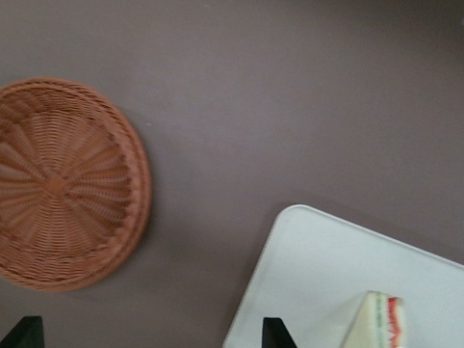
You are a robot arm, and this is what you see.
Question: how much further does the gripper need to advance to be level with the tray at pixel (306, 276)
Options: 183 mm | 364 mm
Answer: 364 mm

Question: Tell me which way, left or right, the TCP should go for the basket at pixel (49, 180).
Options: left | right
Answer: left

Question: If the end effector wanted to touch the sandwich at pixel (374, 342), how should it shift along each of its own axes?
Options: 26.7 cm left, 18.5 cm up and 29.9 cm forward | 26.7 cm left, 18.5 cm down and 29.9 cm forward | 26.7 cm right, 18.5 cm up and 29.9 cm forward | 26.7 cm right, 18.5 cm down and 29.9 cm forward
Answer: 26.7 cm right, 18.5 cm down and 29.9 cm forward

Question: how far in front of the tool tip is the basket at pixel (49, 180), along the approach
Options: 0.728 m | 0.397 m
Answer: 0.397 m

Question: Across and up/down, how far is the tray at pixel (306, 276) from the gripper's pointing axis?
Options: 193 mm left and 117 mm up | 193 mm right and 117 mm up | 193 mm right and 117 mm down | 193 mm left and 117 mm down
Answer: 193 mm right and 117 mm down

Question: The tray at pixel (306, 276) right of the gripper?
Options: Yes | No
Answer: Yes

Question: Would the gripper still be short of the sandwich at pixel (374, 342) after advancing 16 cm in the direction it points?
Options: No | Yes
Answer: Yes

